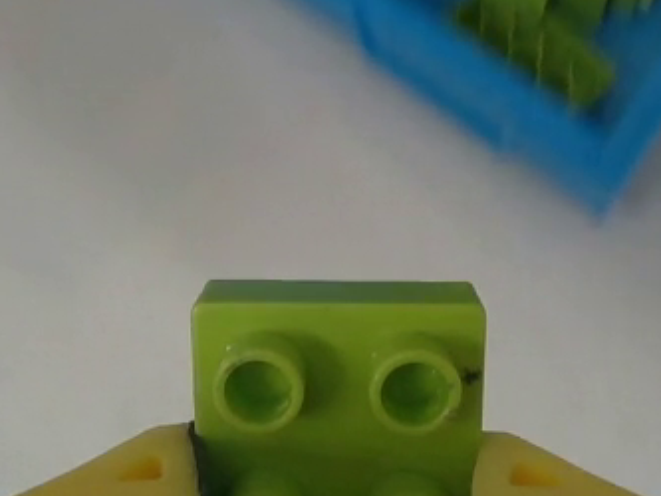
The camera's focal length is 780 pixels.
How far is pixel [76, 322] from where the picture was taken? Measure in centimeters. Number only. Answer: 31.9
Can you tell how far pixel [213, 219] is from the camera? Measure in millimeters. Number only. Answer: 321
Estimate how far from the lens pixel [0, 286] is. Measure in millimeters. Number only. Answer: 330
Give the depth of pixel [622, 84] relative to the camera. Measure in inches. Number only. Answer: 11.9
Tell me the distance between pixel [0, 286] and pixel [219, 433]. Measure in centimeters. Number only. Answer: 27.5
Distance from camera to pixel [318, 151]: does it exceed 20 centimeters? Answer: yes
